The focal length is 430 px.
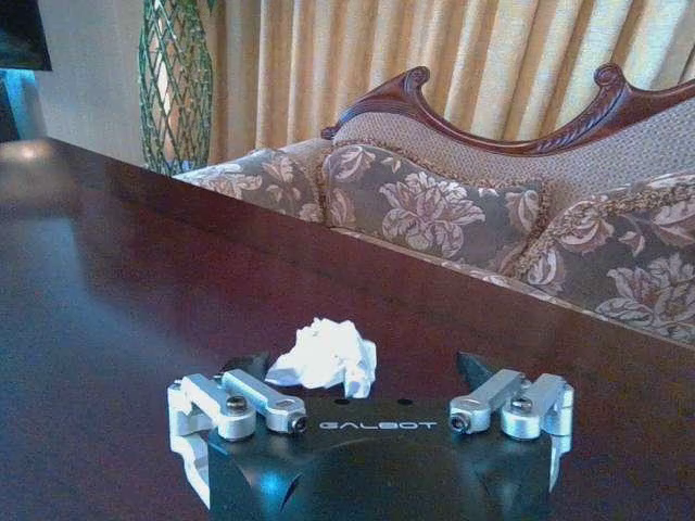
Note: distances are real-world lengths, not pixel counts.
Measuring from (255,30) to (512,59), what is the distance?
51.41 inches

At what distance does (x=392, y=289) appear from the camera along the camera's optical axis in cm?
31.1

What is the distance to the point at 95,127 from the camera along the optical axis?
235.0 cm

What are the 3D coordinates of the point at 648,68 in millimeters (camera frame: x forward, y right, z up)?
(1497, 1085, 691)

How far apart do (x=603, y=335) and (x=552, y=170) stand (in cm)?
115.7

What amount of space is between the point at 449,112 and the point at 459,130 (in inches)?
20.39

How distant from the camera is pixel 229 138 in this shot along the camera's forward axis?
2568 millimetres

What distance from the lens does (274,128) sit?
2.38 meters

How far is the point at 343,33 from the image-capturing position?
2025mm

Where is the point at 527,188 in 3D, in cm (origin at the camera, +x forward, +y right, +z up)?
(123.4, 53.6, 21.9)

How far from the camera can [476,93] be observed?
1.86m

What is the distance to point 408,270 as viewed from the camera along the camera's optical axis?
338 mm

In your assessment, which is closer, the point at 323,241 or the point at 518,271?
the point at 323,241

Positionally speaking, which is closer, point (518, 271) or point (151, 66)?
point (518, 271)

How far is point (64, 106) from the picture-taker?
85.80 inches

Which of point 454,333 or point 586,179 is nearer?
point 454,333

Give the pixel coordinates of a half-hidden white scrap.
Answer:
(325,353)

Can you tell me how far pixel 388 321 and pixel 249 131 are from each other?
2.42 meters
